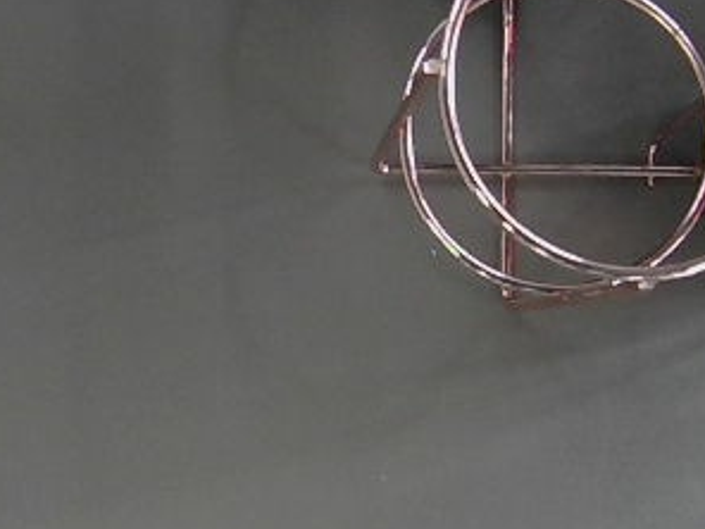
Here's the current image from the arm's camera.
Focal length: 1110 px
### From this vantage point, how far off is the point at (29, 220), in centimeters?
approximately 35.0 centimeters

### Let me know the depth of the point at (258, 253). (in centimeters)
approximately 35.7 centimeters

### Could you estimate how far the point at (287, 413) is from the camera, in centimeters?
approximately 35.3 centimeters

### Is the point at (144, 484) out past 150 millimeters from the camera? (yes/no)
yes

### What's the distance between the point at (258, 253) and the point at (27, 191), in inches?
approximately 3.0 inches

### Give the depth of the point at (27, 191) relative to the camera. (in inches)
approximately 13.8 inches

